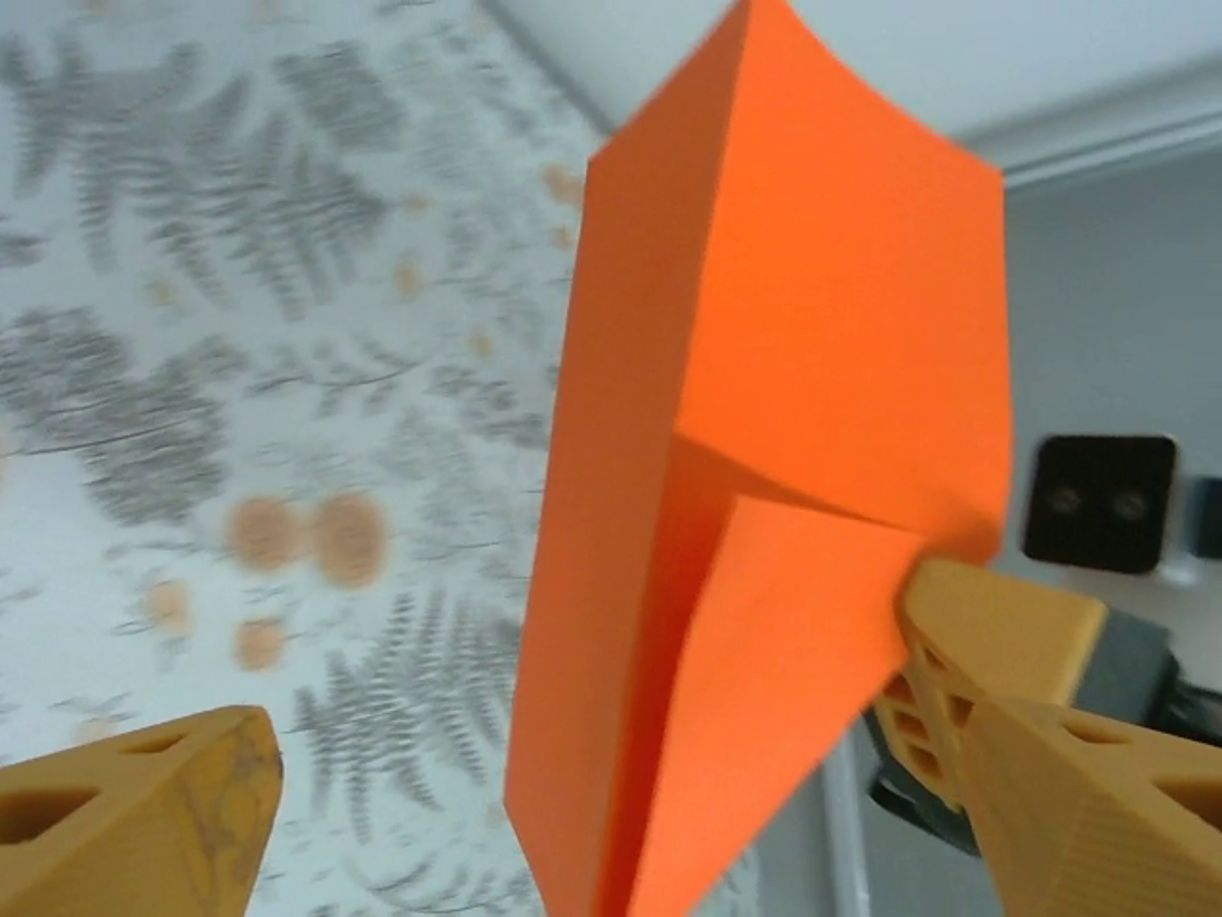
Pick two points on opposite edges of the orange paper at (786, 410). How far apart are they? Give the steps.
Real size ~ 16.1 cm
Edge pixels: (722, 868), (835, 60)
Size in the image = sqrt((835 - 722)**2 + (868 - 60)**2) = 816 px
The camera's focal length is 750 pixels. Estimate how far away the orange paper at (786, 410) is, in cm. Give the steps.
Distance = focal length * real size / size in the image = 750 * 16.1 / 816 = 14.8 cm
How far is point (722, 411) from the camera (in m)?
0.137
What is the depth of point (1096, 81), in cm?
60.9
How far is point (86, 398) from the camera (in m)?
0.230
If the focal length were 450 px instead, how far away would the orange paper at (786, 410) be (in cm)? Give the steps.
Distance = focal length * real size / size in the image = 450 * 16.1 / 816 = 8.9 cm
